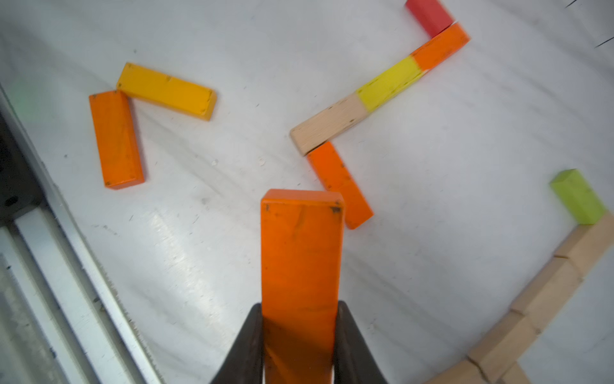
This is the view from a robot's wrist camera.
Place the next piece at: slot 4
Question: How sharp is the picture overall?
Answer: Soft and slightly blurry

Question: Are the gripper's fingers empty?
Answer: No, they are holding an orange block.

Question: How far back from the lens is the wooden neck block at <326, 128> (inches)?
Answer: Its depth is about 9.2 inches.

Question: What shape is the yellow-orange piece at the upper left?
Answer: It is a long rectangular block.

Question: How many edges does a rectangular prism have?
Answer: 12 edges

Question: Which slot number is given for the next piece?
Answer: Slot 4

